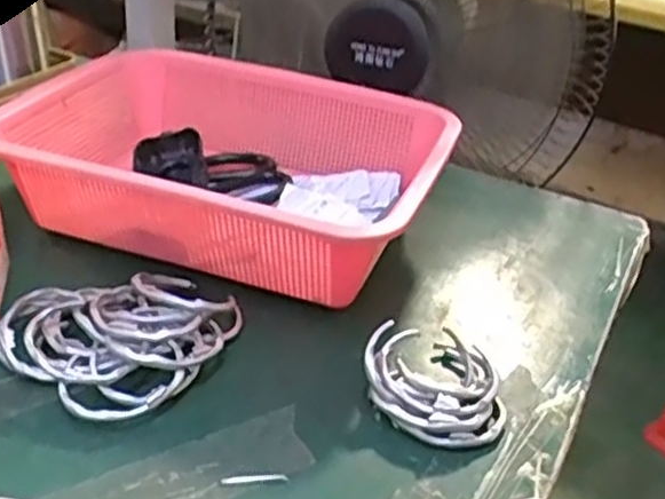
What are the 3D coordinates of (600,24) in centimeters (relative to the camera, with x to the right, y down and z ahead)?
(22.8, -19.1, 66.0)

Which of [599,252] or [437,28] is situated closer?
[599,252]

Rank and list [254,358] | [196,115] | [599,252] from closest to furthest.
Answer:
[254,358] < [599,252] < [196,115]

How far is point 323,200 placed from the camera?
1.840ft

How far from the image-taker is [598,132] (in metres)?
1.85

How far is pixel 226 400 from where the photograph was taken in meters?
0.44

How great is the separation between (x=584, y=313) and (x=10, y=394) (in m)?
0.36

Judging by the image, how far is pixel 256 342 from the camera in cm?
47.8

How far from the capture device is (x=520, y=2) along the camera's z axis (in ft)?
2.19

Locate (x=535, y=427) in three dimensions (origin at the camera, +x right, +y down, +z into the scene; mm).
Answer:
(114, 100, 431)

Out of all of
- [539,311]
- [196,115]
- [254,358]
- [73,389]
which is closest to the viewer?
[73,389]

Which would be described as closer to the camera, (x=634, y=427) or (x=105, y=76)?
(x=105, y=76)

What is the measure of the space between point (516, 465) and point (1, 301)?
33.2cm

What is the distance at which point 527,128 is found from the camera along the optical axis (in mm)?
740

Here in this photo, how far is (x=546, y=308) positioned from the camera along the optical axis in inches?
20.44

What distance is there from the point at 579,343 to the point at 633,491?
97.0 centimetres

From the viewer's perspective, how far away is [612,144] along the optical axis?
1.87m

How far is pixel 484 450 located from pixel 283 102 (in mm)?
349

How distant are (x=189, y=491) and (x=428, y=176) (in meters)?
0.24

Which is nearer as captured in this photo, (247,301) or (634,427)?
(247,301)

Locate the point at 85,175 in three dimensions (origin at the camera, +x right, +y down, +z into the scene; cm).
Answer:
(-15.3, -4.6, 48.4)

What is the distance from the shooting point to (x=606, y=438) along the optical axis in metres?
1.40

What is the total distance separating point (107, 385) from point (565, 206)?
40.5cm
